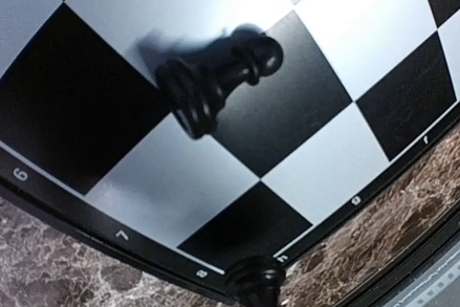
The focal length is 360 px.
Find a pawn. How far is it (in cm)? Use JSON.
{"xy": [197, 82], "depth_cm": 6.2}
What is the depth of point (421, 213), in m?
0.176
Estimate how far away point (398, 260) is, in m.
0.197
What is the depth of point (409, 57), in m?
0.089
